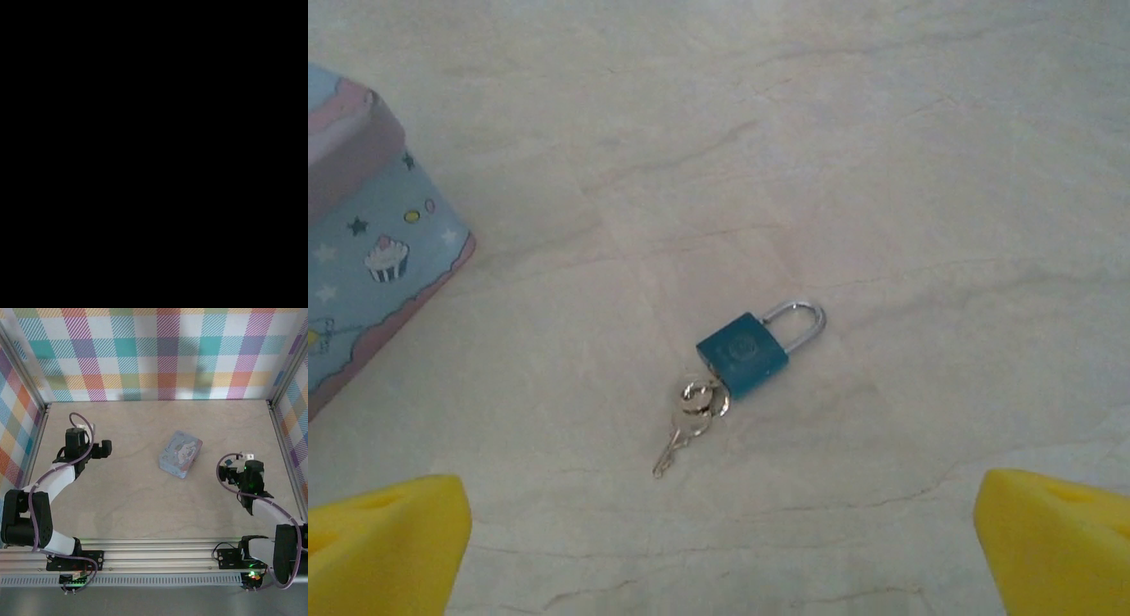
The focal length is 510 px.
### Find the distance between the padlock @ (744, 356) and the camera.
Estimated at 18.2 cm.

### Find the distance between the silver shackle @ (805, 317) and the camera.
Estimated at 19.9 cm.

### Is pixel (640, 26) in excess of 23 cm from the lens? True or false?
True

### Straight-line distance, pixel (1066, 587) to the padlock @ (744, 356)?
Just about 11.9 cm.

